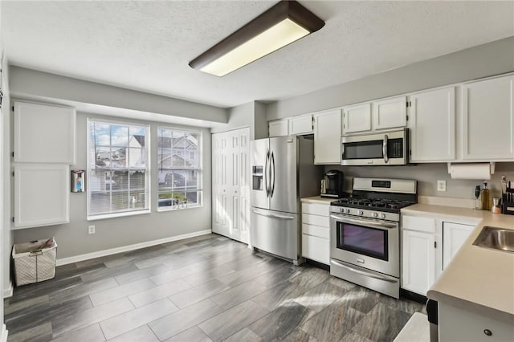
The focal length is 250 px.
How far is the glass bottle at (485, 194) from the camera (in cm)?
252.7
